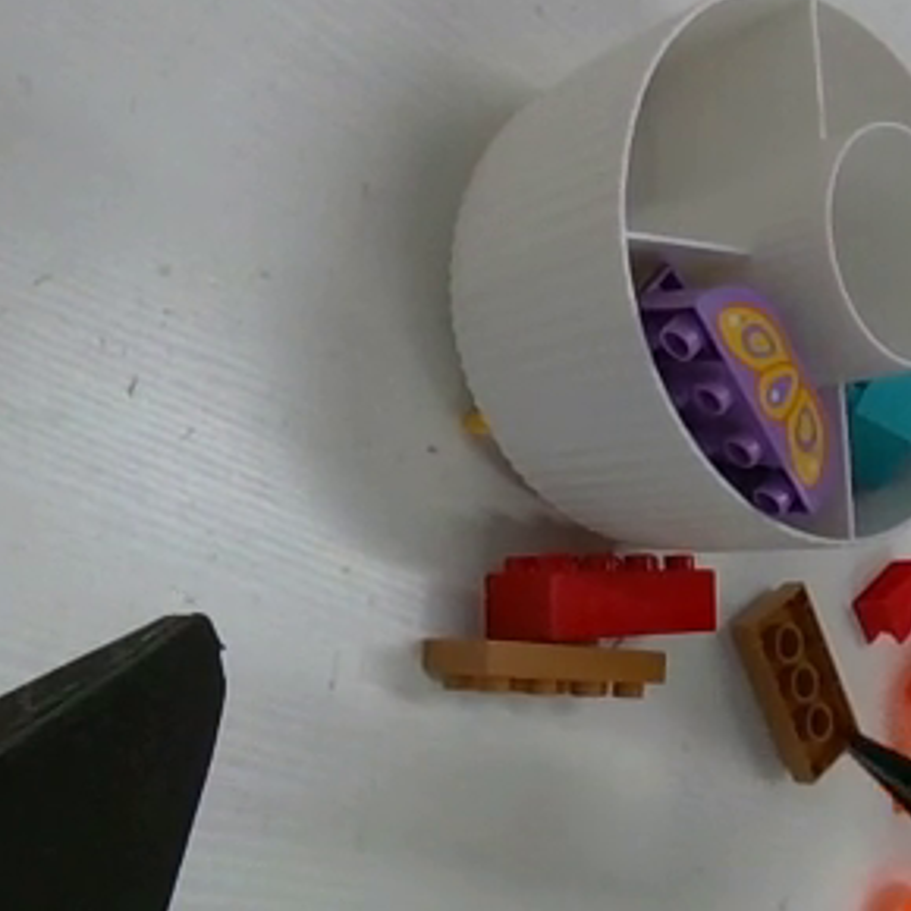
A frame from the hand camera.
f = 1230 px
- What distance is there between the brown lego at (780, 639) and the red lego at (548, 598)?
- ~11.6 centimetres
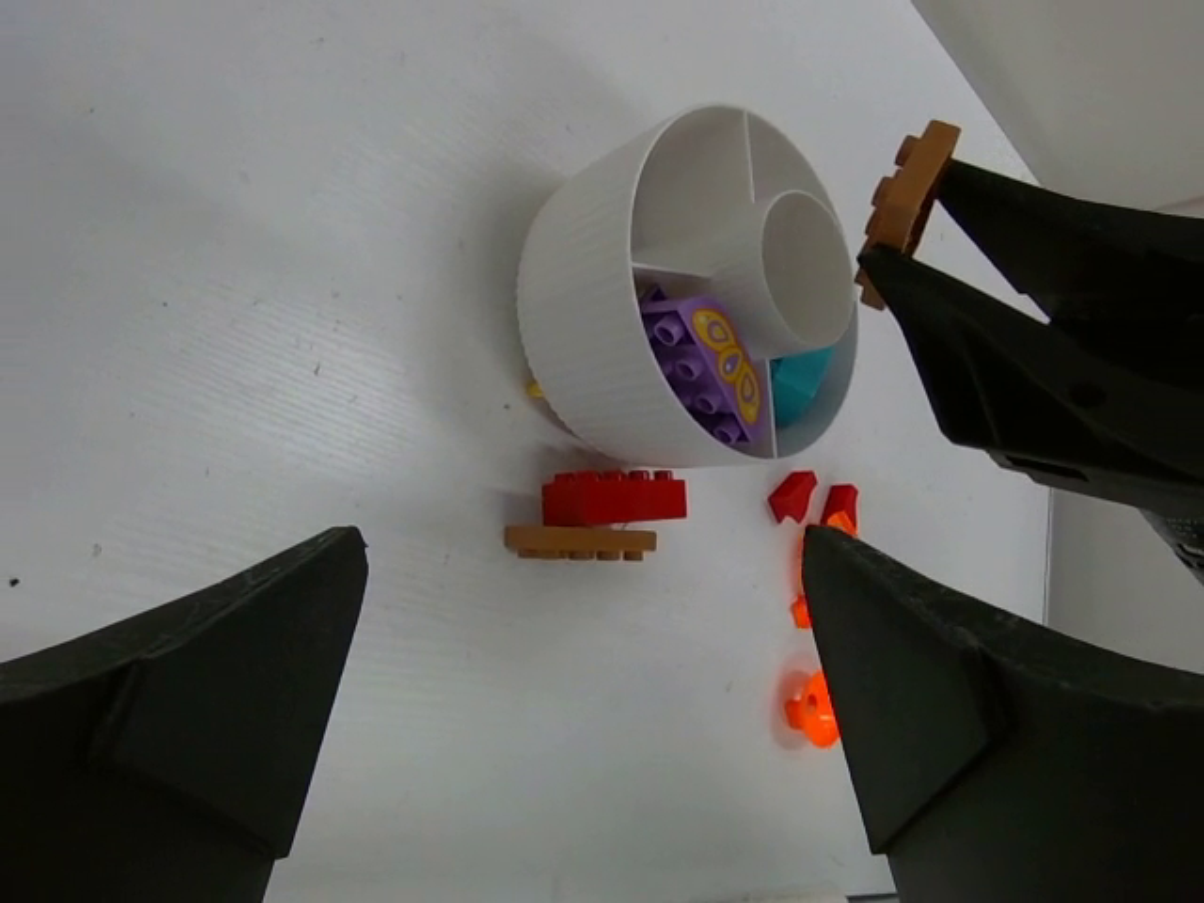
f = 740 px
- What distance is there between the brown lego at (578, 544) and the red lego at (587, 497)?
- ~2.1 centimetres
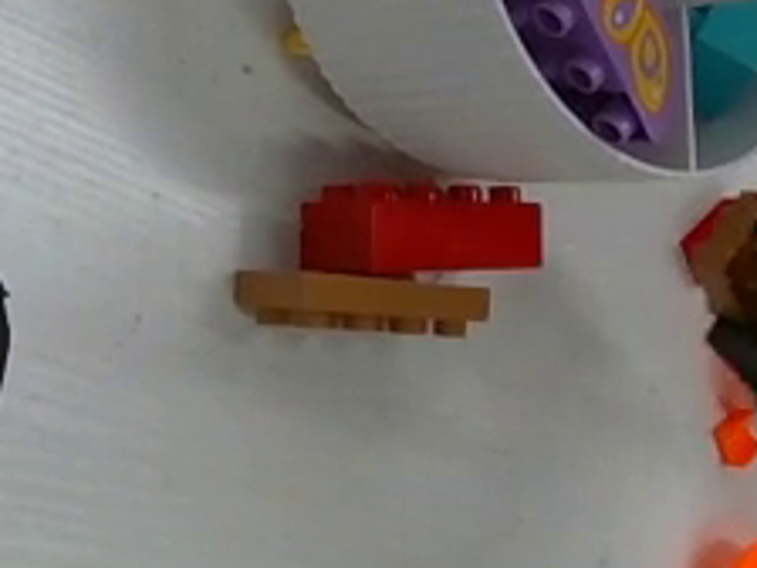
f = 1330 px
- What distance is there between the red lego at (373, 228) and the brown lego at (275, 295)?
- ~3.0 centimetres
